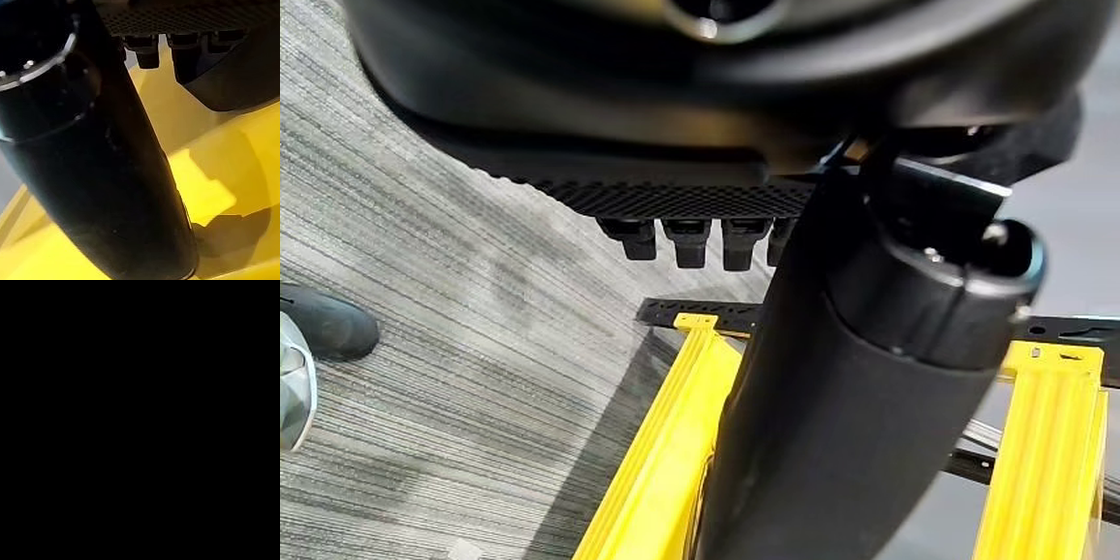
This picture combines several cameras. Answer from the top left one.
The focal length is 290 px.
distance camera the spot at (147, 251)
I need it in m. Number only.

0.074

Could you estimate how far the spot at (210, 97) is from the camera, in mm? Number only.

175

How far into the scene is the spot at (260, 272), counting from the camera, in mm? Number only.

95

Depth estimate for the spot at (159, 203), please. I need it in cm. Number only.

7.1

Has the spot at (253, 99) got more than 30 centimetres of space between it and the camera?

No.

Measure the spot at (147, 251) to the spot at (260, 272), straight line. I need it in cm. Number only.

4.6

